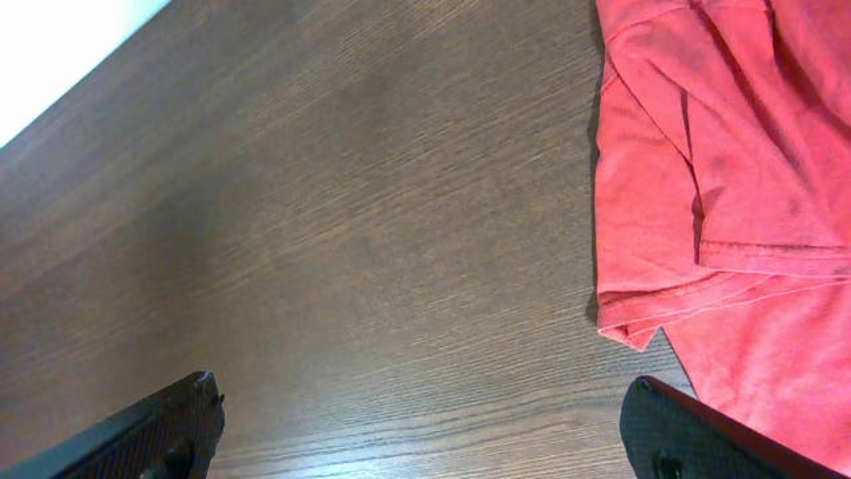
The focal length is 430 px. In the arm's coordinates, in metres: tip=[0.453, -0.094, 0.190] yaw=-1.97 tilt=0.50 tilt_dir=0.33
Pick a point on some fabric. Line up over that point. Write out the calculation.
Fabric: at (722, 200)
Going straight down, the gripper lands at: (529, 275)
Error right in the image ≈ 0.101 m
Error up in the image ≈ 0.048 m
Image right, in the arm's axes = (cos(yaw), sin(yaw)) = (cos(-1.97), sin(-1.97)) = (-0.389, -0.921)
Image up, in the arm's axes = (-sin(yaw), cos(yaw)) = (0.921, -0.389)
Move = error right × image right + error up × image up = 0.101 × (-0.389, -0.921) + 0.048 × (0.921, -0.389) = (0.005, -0.112) m
New position = tip + move = (0.453, -0.094) + (0.005, -0.112) = (0.458, -0.206) m
Distance to move = √(0.005² + (-0.112)²) = 0.112 m
Lined up to begin with (within 0.02 m)? 0.112 ≥ 0.02, so no
